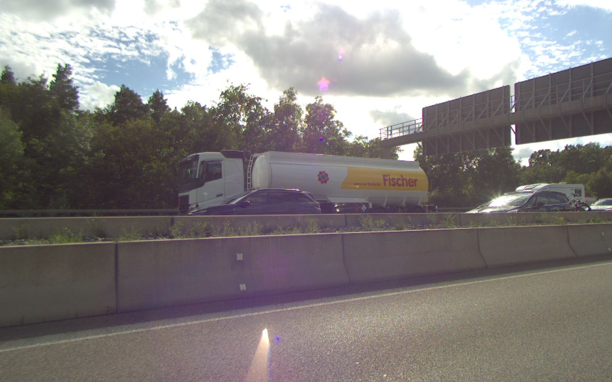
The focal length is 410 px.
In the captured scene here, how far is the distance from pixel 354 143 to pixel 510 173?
85.3ft

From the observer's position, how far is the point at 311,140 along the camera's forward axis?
139 feet

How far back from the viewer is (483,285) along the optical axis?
679cm

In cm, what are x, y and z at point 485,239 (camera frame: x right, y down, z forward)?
(391, 102, 889)

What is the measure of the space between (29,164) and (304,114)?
23.8 meters

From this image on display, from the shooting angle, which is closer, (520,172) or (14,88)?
(14,88)

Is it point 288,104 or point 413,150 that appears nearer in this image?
point 288,104

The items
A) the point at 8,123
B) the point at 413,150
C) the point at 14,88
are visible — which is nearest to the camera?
the point at 8,123

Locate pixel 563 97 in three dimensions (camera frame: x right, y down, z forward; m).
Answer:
(16.60, -5.76, 26.38)

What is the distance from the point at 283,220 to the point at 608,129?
81.7 feet

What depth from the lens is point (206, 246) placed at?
5773mm

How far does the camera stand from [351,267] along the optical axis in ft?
22.6

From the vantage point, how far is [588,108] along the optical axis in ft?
81.8

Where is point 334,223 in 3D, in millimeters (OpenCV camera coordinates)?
(583, 641, 8341)

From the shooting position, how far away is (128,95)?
172ft

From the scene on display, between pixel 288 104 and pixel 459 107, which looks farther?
pixel 288 104

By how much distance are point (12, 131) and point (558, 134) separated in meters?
37.0

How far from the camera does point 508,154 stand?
54639 mm

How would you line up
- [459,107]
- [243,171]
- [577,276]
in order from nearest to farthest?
[577,276]
[243,171]
[459,107]

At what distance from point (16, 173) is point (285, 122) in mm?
23291

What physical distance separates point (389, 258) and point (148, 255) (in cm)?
415

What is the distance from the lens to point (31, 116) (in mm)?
47210

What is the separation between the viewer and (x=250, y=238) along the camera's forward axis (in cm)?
611
